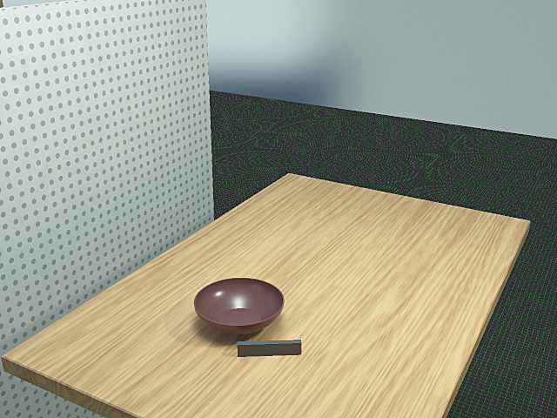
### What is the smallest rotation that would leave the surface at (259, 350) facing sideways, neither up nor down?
0°

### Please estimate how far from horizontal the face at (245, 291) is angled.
47°

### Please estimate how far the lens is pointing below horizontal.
24°

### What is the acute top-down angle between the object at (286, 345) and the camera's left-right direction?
4°

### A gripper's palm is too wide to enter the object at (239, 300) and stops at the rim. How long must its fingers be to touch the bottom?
37 millimetres

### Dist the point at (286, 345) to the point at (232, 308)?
150 millimetres

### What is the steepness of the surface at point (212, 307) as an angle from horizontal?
35°

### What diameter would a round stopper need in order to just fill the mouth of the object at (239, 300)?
139 millimetres

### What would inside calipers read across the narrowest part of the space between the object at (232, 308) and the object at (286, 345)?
17 millimetres

